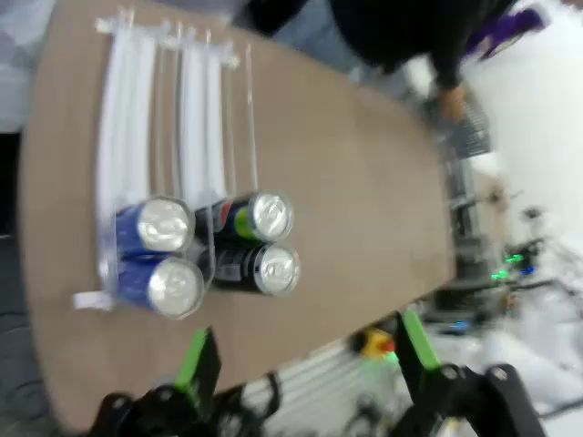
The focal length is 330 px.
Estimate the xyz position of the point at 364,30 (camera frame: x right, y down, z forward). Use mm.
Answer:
(191, -506, 750)

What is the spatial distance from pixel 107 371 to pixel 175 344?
0.100 meters

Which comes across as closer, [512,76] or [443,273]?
[443,273]

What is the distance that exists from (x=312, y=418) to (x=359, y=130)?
28.12 inches

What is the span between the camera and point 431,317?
8.544 feet

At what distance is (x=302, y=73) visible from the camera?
0.640 meters

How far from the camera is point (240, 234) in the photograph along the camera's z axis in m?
0.351

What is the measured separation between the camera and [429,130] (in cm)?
108.3

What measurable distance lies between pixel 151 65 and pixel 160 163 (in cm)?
14.8

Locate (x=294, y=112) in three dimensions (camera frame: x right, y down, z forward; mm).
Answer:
(5, -212, 607)

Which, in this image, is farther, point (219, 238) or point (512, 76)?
point (512, 76)

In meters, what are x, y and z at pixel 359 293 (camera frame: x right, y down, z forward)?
(0.142, 0.147, 0.677)

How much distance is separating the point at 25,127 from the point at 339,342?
809mm

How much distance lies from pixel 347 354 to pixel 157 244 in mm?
722

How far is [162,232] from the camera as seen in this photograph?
0.864 ft

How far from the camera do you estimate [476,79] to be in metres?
3.085

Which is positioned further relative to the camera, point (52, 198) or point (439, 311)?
point (439, 311)

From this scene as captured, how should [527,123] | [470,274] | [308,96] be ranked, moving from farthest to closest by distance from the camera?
[527,123], [470,274], [308,96]

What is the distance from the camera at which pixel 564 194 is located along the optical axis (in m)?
2.517

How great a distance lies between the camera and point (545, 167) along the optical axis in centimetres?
265.7

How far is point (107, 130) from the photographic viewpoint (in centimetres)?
35.6

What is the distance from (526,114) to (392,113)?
2975mm

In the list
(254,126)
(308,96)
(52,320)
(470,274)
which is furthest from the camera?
(470,274)
